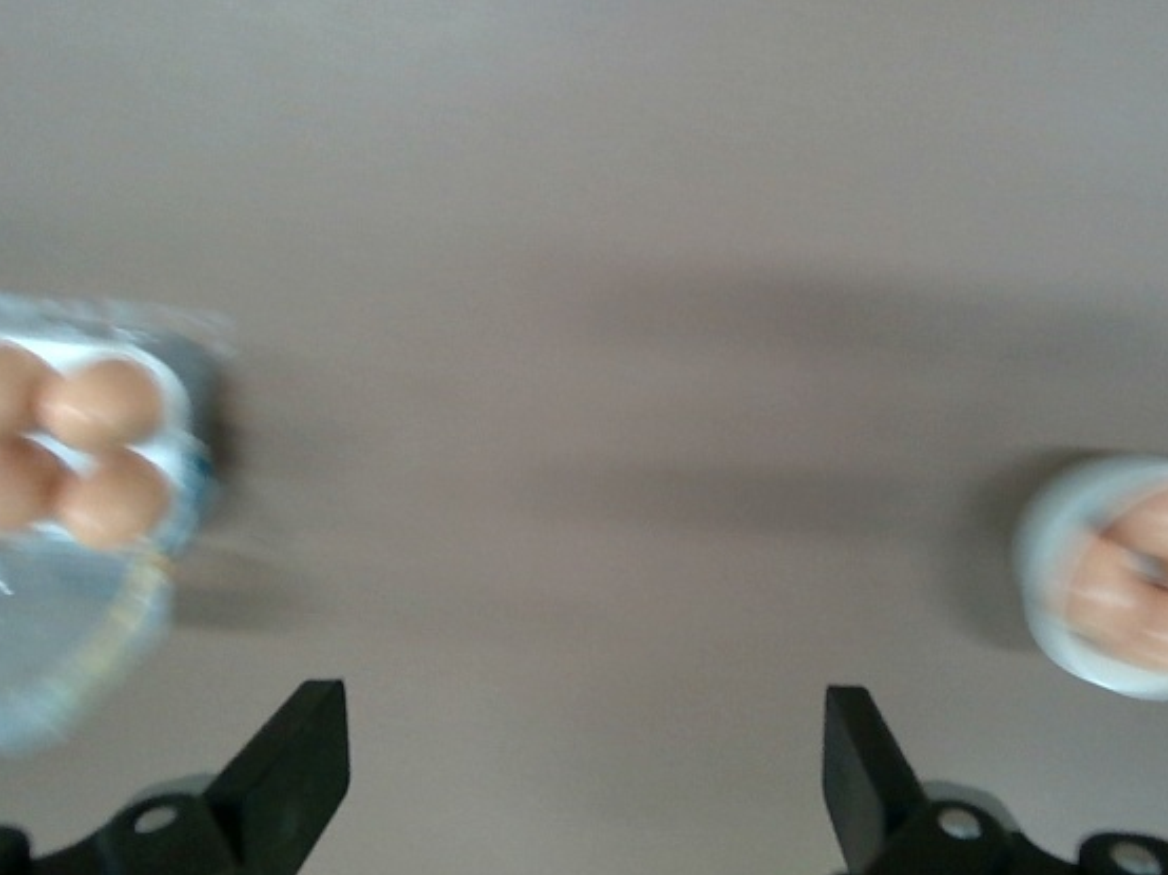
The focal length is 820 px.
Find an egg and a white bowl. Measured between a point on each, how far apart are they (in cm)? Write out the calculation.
Egg: at (104, 403), depth ≈ 33.9 cm
White bowl: at (1084, 498), depth ≈ 37.1 cm
Gap across the image ≈ 43.0 cm
Depth gap = 37.1 − 33.9 = 3.2 cm
Distance = √(gap across the image² + depth gap²) = √(43.0² + 3.2²) = 43.1 cm
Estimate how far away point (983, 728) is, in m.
0.459
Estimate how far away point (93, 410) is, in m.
0.339
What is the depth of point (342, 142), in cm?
35.2
